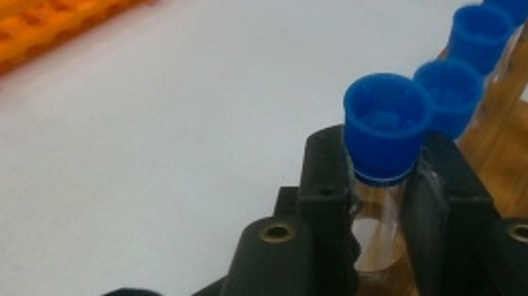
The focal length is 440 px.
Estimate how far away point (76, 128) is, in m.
0.267
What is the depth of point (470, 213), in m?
0.071
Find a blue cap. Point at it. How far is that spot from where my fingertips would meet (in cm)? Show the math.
Where the fingertips would meet: at (366, 166), depth ≈ 11.2 cm
Blue cap: at (388, 106), depth ≈ 7.5 cm
Ahead = object depth - fingertip depth = 7.5 - 11.2 = -3.7 cm
Right of the fingertips ≈ 0.1 cm
Down from the fingertips ≈ -1.2 cm
Distance = √(ahead² + right² + down²) = √((-3.7)² + 0.1² + (-1.2)²) = 3.9 cm
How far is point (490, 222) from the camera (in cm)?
7.3
